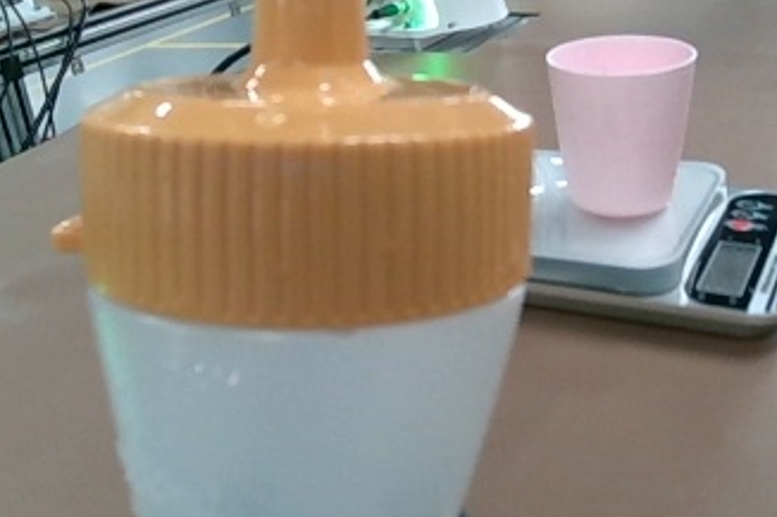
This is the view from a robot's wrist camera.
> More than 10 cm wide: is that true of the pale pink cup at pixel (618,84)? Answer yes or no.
No.
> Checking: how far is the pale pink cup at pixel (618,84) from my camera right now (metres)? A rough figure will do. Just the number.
0.45
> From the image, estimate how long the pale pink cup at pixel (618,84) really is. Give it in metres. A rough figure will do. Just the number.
0.10
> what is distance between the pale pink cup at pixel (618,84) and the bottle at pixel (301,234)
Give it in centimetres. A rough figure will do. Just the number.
39
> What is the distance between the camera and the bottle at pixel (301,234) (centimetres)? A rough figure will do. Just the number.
8
